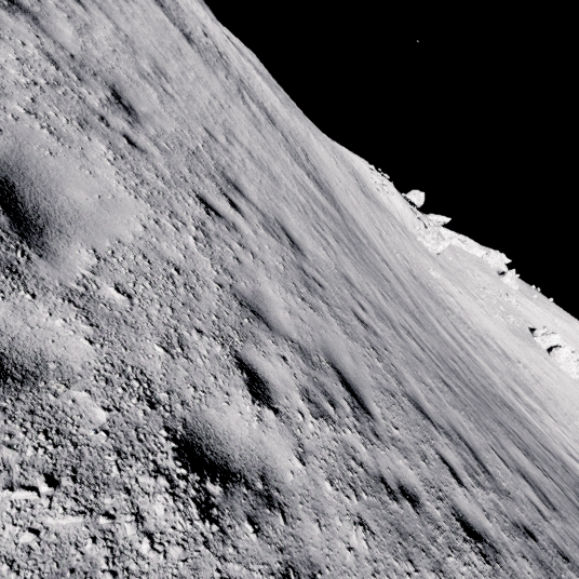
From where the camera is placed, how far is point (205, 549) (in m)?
1.90

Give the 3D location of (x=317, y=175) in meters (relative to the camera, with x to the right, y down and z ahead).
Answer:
(1.59, -6.64, 20.17)

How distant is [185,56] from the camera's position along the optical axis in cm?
1217

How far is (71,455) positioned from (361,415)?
347 cm

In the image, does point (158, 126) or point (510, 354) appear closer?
point (158, 126)

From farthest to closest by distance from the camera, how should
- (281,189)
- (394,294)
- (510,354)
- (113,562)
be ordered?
(510,354)
(394,294)
(281,189)
(113,562)

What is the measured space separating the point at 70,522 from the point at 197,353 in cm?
151

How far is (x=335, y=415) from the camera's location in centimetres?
396

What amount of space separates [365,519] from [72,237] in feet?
11.5

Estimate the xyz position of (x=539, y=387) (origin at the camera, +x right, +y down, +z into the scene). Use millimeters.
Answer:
(24348, 9504, 33958)

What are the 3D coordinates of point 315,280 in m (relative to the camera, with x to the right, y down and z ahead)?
(0.54, -0.20, 7.17)

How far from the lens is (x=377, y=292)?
11.8 m

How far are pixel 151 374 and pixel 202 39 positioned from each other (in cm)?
2054

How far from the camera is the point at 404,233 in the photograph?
41.8m

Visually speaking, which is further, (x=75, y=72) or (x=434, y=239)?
(x=434, y=239)

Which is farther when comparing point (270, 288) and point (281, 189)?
point (281, 189)

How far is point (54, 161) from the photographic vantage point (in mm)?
3290

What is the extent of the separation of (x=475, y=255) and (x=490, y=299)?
2557 cm

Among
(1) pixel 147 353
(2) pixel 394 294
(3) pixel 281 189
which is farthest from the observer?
(2) pixel 394 294

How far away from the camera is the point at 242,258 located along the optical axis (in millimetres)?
5053

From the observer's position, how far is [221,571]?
1876 millimetres

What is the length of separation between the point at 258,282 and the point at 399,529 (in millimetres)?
3252

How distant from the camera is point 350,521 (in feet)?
9.59
